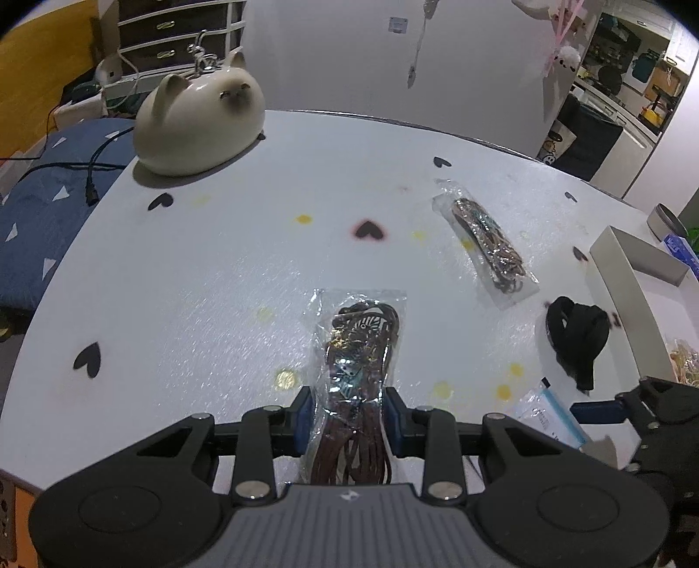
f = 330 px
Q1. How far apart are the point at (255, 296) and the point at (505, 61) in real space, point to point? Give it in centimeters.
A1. 115.2

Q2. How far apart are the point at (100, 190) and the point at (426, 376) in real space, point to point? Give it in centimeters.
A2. 62.7

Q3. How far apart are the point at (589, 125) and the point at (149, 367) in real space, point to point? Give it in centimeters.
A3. 159.8

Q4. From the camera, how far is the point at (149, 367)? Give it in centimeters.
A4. 19.8

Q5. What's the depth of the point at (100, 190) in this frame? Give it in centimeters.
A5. 44.0

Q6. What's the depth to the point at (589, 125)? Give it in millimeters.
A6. 899

